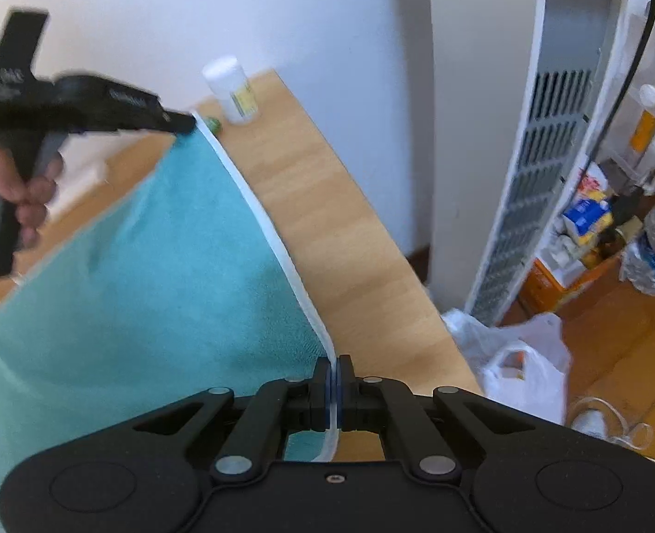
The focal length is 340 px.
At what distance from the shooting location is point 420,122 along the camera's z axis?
555mm

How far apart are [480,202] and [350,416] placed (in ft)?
1.414

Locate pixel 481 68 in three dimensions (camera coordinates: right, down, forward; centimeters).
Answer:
(15.8, -21.1, 29.4)

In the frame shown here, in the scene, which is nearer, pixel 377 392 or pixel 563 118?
pixel 377 392

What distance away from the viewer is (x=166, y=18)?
26.2 centimetres

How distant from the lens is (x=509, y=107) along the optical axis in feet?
0.939

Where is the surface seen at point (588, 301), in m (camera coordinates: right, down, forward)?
(0.863, 0.103, 0.900)

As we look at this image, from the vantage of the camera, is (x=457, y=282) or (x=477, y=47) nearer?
(x=477, y=47)

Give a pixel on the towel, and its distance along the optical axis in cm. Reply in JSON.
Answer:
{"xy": [154, 280], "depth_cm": 22.6}

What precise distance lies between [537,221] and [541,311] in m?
0.564

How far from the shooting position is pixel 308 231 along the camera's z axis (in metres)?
0.246

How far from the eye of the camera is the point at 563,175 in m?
0.384

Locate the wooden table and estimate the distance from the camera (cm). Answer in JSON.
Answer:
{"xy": [340, 242], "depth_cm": 23.6}

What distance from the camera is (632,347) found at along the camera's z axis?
807 millimetres

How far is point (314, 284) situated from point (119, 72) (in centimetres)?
32.6

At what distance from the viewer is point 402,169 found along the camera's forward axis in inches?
25.22

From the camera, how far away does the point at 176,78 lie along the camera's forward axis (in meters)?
0.325

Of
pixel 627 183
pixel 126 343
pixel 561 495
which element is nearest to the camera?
pixel 561 495

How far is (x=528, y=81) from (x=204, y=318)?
1.077ft
